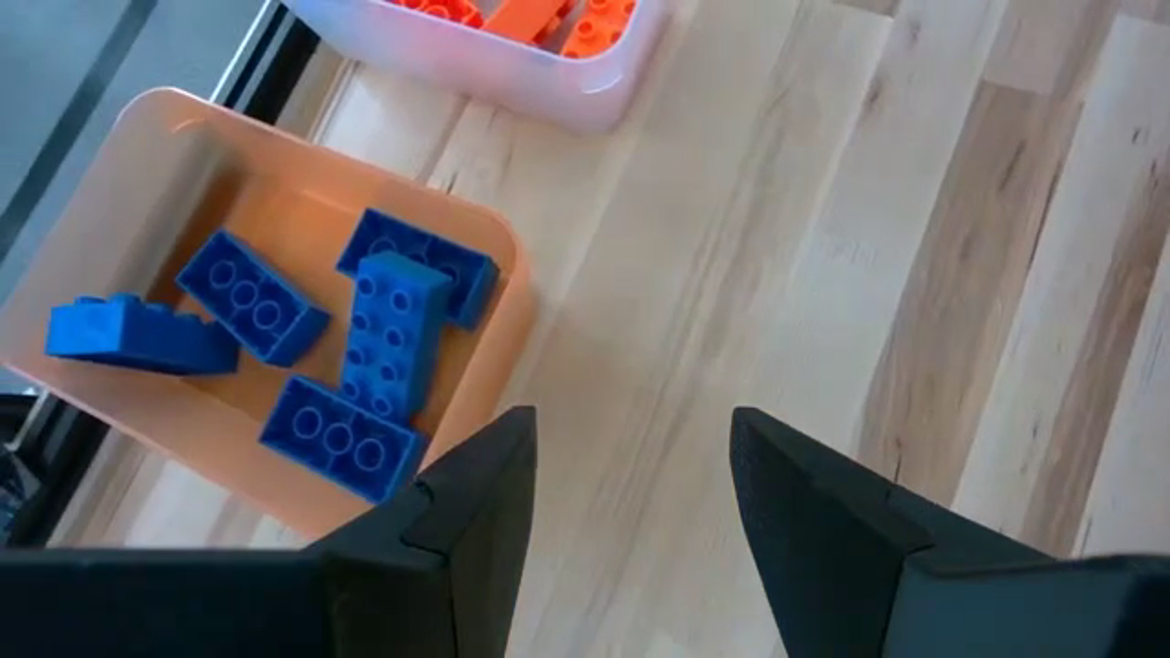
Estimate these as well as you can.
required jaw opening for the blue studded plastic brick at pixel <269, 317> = 3.3 cm
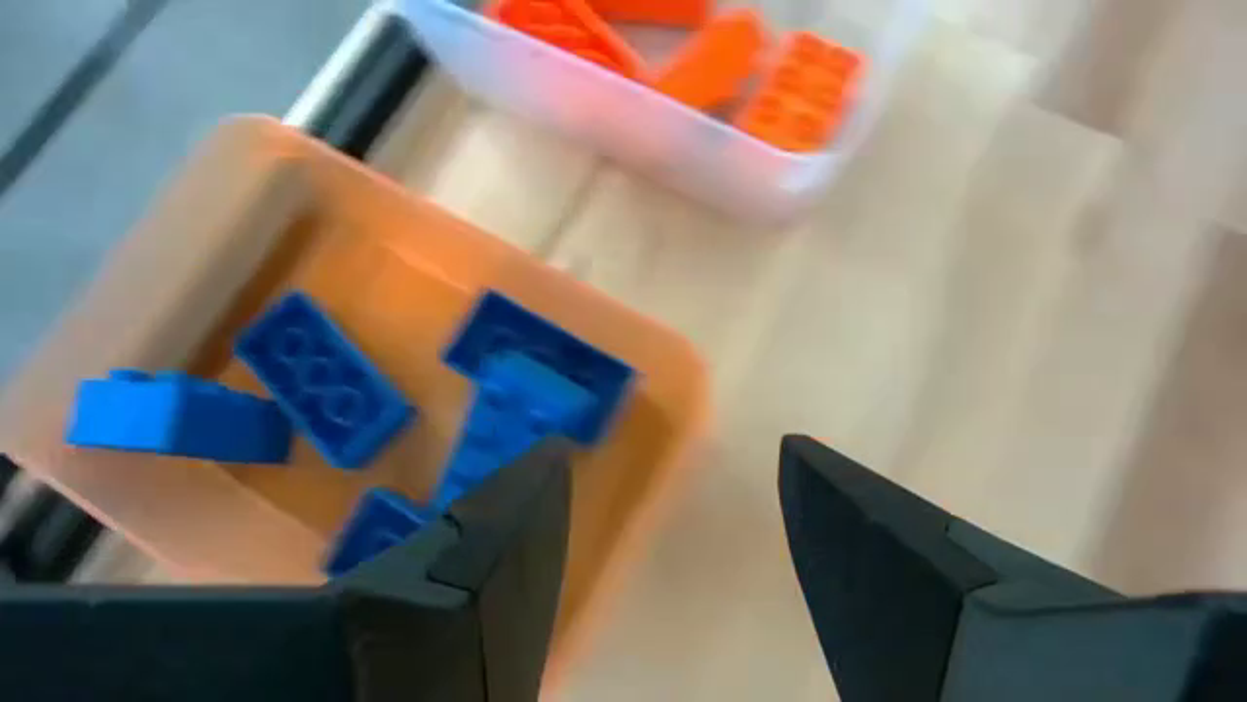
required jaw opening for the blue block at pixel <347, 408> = 3.2 cm
